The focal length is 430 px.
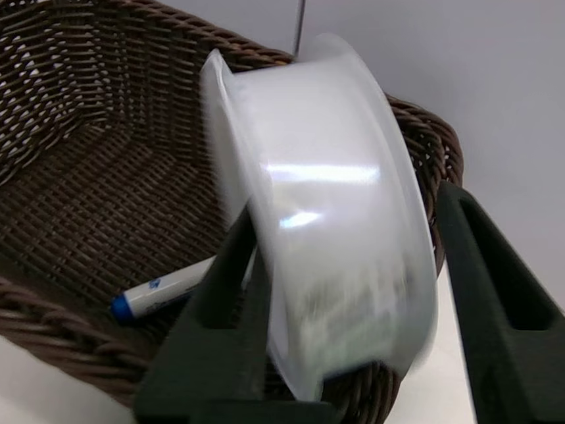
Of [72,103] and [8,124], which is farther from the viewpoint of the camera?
[72,103]

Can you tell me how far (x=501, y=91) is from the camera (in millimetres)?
222

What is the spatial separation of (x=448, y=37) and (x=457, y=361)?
20.8 centimetres

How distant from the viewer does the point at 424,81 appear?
0.786 ft

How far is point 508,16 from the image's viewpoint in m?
0.198

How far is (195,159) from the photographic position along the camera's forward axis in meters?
0.341

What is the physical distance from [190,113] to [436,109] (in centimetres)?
17.0

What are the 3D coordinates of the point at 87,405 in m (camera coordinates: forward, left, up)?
(0.240, 0.105, -0.105)

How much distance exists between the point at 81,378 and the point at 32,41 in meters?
0.248

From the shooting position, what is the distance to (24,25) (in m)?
0.293

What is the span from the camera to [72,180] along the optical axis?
324 millimetres

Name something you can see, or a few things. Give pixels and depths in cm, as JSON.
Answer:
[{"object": "blue cap", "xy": [122, 308], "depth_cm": 24.5}]

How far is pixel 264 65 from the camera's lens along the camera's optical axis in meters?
0.261

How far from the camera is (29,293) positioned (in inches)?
6.44

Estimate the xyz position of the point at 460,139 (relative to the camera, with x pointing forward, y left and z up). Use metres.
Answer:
(0.251, -0.108, 0.044)

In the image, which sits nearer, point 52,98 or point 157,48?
point 157,48

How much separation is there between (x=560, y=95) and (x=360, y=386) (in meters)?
0.176

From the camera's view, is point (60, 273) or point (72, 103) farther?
point (72, 103)
